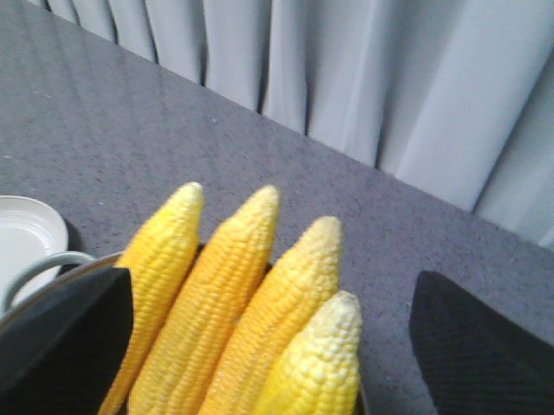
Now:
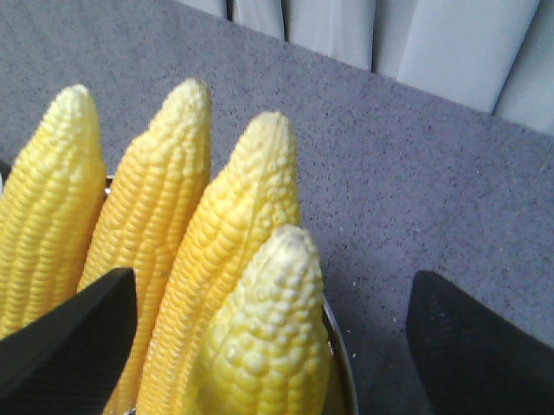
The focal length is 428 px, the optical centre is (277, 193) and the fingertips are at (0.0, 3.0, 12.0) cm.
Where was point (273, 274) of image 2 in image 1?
[335, 320]
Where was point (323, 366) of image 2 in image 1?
[356, 384]
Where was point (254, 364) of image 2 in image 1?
[317, 376]
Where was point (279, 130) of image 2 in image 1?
[334, 229]
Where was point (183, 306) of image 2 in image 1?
[253, 343]
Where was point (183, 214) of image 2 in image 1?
[253, 277]
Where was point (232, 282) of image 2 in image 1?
[293, 327]
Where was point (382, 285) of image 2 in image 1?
[379, 348]
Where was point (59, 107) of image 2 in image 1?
[182, 196]
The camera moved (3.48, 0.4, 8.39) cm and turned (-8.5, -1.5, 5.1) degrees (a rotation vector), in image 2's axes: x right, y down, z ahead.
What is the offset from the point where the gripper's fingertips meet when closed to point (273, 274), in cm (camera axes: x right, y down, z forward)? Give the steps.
Match in image 1: (335, 320)
Lens distortion: small
Without the rotation = (335, 320) rotated by (8.5, 1.5, -5.1) degrees = (352, 248)
Disparity in x = 352 - 273 = 79 px
Pixels from centre = 352 - 277 = 75 px
Depth = (focal length · move right - pixels from centre · move ahead) / disparity = (428 · 3.48 - 75 · 8.39) / 79 = (1489.44 - 629.25) / 79 = 860.19 / 79 = 10.9 cm
Right of the camera = (x - centre x) · depth / focal length = (273 - 277) · 10.9 / 428 = -0.1 cm
Down from the camera = (y - centre y) · depth / focal length = (274 - 193) · 10.9 / 428 = 2.1 cm
Offset = (right, down, depth) - fingertips = (-0.1, 2.1, 10.9) - (0.0, 3.0, 12.0) = (-0.1, -0.9, -1.1) cm
Between the fingers? maybe
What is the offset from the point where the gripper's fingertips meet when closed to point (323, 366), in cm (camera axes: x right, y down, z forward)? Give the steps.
Match in image 1: (356, 384)
Lens distortion: small
Without the rotation = (356, 384) rotated by (8.5, 1.5, -5.1) degrees = (376, 305)
Disparity in y = 305 - 366 = -61 px
Pixels from centre = 305 - 193 = 112 px
Depth = (focal length · move down - pixels from centre · move ahead) / disparity = (428 · 0.4 - 112 · 8.39) / (-61) = (171.2 - 939.68) / (-61) = -768.48 / (-61) = 12.6 cm
Right of the camera = (x - centre x) · depth / focal length = (323 - 277) · 12.6 / 428 = 1.4 cm
Down from the camera = (y - centre y) · depth / focal length = (366 - 193) · 12.6 / 428 = 5.1 cm
Offset = (right, down, depth) - fingertips = (1.4, 5.1, 12.6) - (0.0, 3.0, 12.0) = (1.4, 2.1, 0.6) cm
Between the fingers? no
